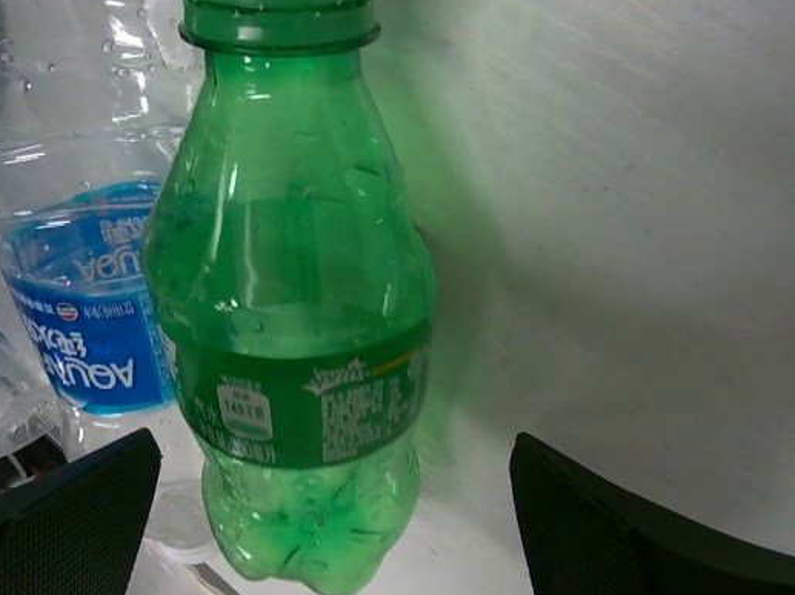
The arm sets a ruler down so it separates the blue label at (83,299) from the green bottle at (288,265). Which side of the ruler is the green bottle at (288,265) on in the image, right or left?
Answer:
Right
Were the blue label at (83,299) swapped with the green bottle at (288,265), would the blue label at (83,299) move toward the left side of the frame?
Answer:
No
